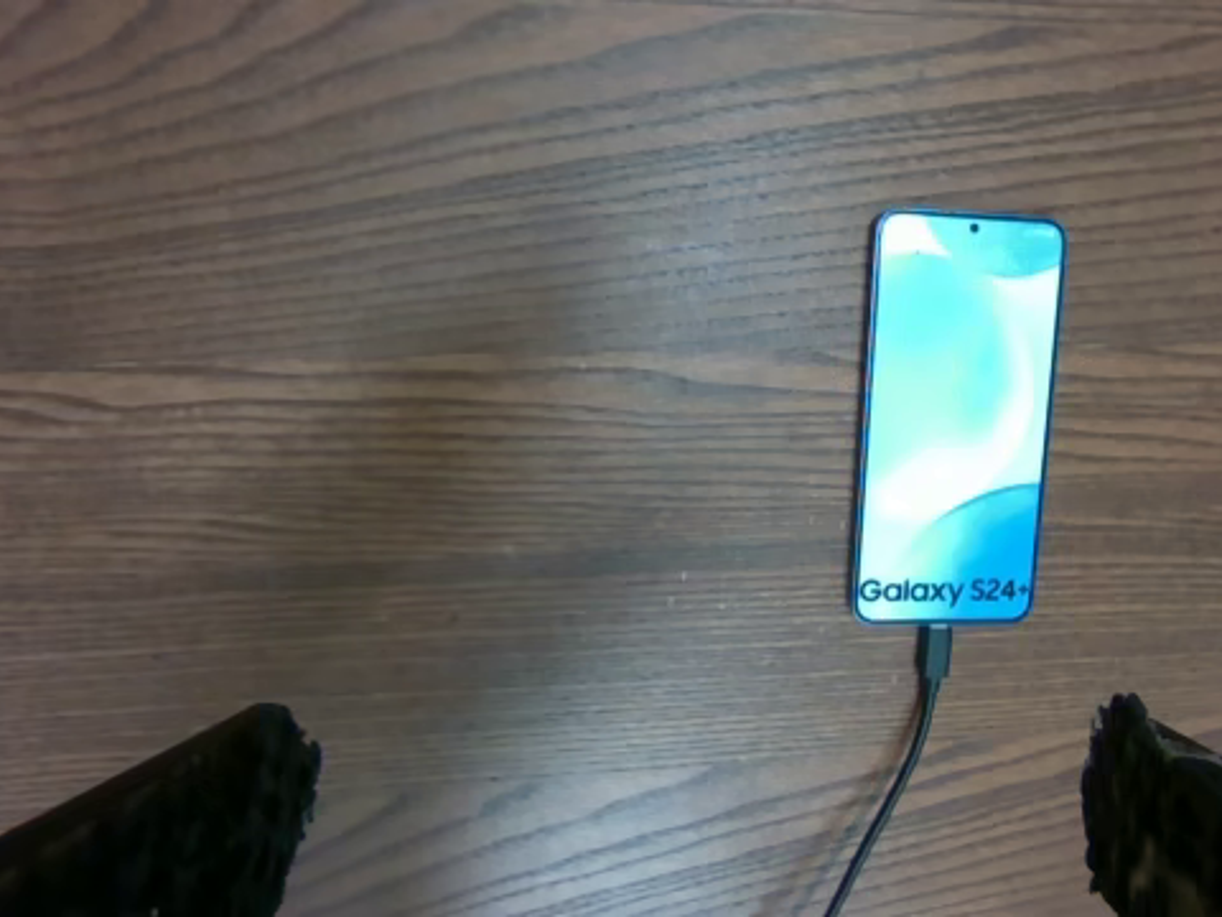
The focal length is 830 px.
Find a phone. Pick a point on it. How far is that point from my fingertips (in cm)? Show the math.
Where the fingertips would meet: pixel (701, 752), depth ≈ 9.5 cm
Phone: pixel (966, 266), depth ≈ 30.8 cm
Ahead = object depth − fingertip depth = 30.8 − 9.5 = 21.3 cm
Right of the fingertips ≈ 9.6 cm
Down from the fingertips ≈ -10.6 cm
Distance = √(ahead² + right² + down²) = √(21.3² + 9.6² + (-10.6)²) = 25.7 cm
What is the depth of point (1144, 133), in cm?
32.0
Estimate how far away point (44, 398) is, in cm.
27.5
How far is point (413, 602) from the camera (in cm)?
30.3
